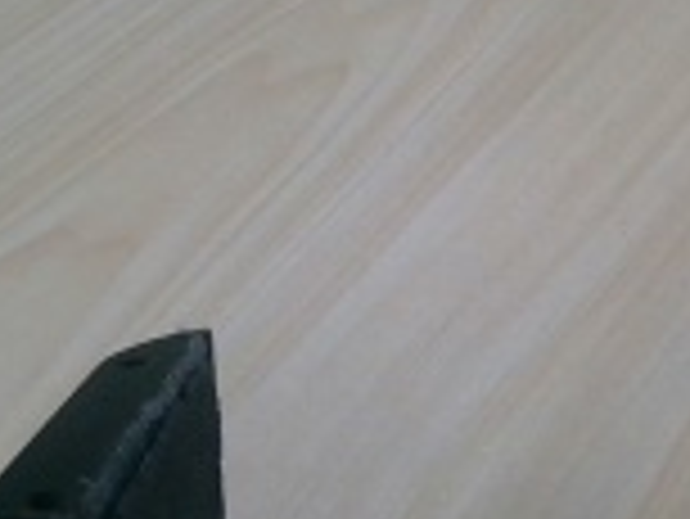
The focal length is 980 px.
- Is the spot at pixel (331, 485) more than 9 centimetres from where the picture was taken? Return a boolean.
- true
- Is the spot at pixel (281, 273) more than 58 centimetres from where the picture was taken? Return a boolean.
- false
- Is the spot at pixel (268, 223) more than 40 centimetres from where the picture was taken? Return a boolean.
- false
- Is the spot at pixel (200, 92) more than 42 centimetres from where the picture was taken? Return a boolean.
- false
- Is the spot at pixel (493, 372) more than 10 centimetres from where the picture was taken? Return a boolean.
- true
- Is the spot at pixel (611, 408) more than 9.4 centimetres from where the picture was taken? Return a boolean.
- true
